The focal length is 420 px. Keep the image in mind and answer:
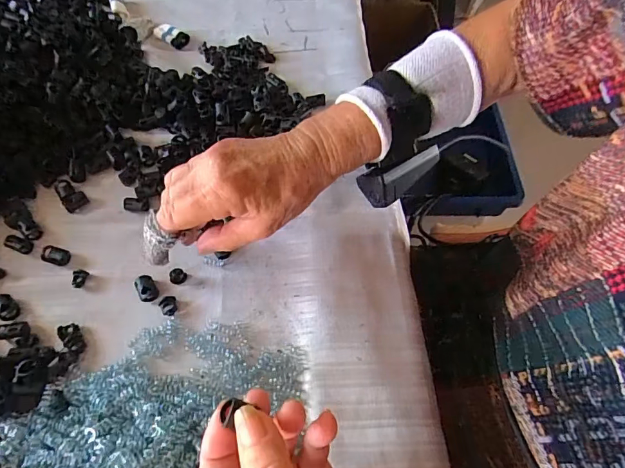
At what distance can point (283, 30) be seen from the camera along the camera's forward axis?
0.481 m

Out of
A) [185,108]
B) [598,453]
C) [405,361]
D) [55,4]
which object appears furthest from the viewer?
[55,4]

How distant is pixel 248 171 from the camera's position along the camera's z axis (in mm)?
269

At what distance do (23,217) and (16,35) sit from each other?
17.5 cm

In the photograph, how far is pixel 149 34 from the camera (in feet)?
1.560

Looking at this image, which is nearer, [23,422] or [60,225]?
[23,422]

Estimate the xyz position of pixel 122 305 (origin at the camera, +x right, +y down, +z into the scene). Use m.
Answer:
(-0.147, 0.055, 0.322)

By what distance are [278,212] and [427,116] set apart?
130 millimetres

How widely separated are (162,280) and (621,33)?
13.27 inches

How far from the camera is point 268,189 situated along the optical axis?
0.275m

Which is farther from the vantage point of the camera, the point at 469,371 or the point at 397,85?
the point at 469,371

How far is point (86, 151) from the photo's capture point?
39.1 cm

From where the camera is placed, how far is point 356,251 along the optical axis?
1.109 ft

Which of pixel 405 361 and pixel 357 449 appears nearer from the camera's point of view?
pixel 357 449

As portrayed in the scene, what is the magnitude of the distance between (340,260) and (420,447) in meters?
0.140

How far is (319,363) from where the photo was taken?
0.965ft

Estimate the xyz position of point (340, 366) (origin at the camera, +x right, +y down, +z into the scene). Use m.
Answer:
(0.019, 0.092, 0.291)

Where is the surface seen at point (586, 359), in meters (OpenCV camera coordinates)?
(0.161, 0.074, 0.250)

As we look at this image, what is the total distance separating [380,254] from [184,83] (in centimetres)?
25.7

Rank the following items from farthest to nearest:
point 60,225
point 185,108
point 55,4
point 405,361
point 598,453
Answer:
point 55,4 > point 185,108 > point 60,225 > point 405,361 > point 598,453

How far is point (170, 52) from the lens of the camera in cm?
46.9

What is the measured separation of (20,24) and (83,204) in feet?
0.624

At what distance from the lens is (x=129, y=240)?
0.350 meters
